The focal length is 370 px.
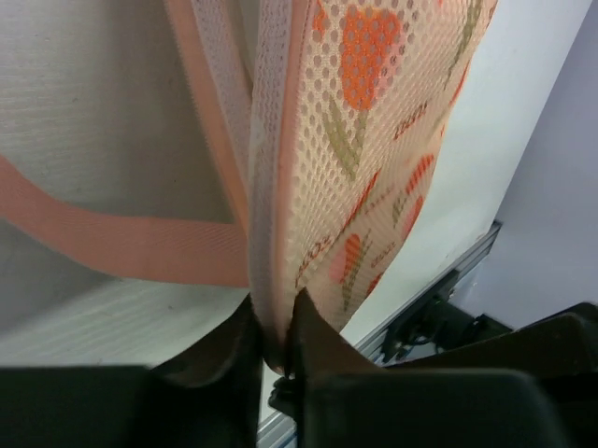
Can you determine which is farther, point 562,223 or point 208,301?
point 562,223

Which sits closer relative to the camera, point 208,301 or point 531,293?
point 208,301

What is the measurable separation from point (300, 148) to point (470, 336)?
450 mm

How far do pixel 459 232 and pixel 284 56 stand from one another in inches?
18.61

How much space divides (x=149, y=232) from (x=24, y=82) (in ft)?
0.206

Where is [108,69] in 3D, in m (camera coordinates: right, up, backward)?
(-0.058, 0.046, -0.106)

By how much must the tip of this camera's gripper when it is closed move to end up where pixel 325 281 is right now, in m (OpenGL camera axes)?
(0.017, 0.002, -0.003)

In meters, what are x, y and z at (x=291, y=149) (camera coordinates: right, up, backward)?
(-0.004, 0.021, -0.098)

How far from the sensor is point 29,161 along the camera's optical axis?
0.102 meters

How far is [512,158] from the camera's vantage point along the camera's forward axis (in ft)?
1.797

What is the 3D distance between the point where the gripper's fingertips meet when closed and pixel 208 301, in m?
0.056

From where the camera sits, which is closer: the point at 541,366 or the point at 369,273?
the point at 541,366

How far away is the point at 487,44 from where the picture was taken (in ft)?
0.967

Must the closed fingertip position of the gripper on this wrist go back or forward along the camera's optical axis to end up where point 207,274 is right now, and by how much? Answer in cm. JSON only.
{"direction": "forward", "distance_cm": 2.4}

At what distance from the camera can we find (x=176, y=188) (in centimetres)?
14.1

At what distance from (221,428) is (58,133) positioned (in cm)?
9.7

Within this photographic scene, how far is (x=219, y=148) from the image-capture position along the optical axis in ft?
0.468

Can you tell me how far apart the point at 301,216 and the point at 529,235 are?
706 mm

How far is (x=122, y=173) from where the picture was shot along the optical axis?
0.123 meters

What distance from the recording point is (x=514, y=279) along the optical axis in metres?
0.722

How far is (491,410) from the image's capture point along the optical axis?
0.032 m

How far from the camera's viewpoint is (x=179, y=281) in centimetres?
16.3

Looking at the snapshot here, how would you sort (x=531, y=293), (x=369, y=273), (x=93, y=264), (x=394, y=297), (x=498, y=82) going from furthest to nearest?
(x=531, y=293) → (x=394, y=297) → (x=498, y=82) → (x=369, y=273) → (x=93, y=264)

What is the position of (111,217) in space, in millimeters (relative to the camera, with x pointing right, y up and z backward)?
(-68, 3, -127)

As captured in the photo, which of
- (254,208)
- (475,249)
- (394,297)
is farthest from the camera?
(475,249)

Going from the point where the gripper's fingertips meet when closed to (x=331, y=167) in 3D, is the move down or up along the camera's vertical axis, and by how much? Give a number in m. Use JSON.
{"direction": "up", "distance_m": 0.043}

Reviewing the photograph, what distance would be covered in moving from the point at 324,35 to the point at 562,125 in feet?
2.152
